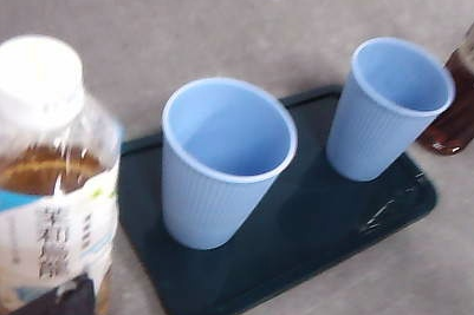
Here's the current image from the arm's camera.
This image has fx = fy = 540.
### How far must the jaws travel forward to reach the level of the pale bottle at pixel <41, 169>? Report lengths in mm.
86

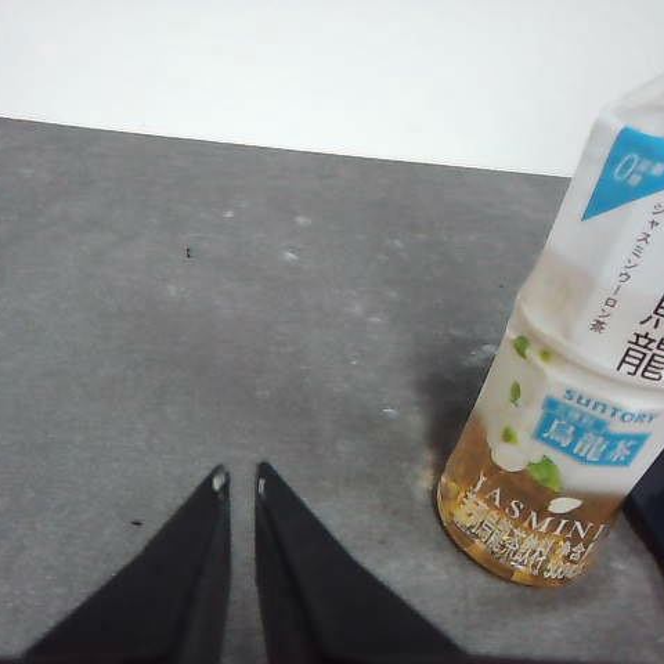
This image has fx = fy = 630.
### How far must the jaws travel forward to reach the level of the jasmine bottle at pixel <574, 361>? Report lengths in mm.
78

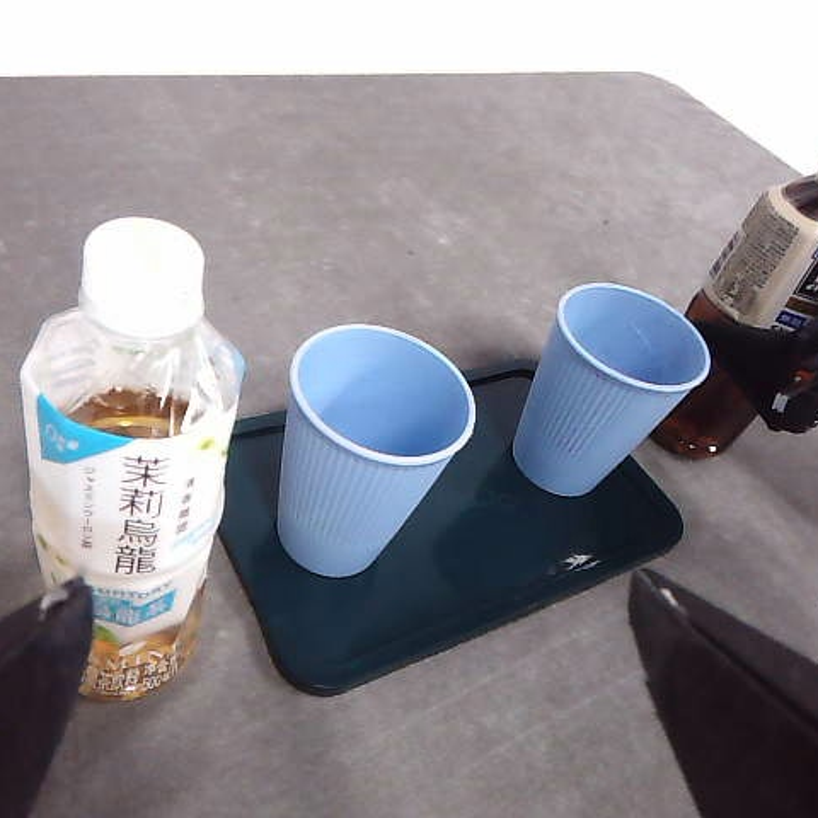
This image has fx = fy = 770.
### How far must the jaws travel forward to reach the level of the white cap at pixel <144, 275>? Report lengths in mm.
93

